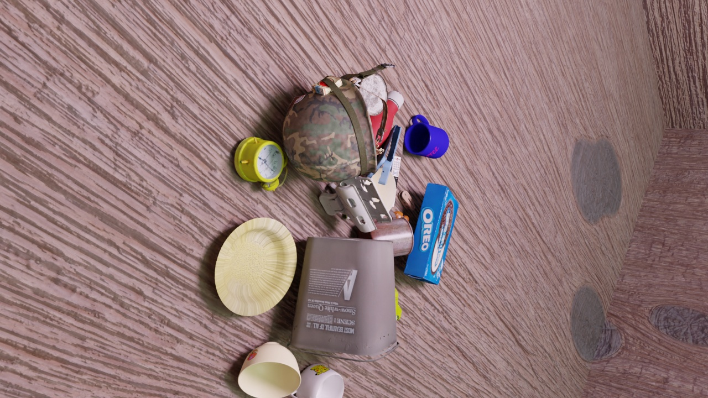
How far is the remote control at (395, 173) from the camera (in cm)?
124.7
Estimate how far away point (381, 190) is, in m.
1.12
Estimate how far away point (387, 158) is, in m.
1.09
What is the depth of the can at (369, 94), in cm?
108.6
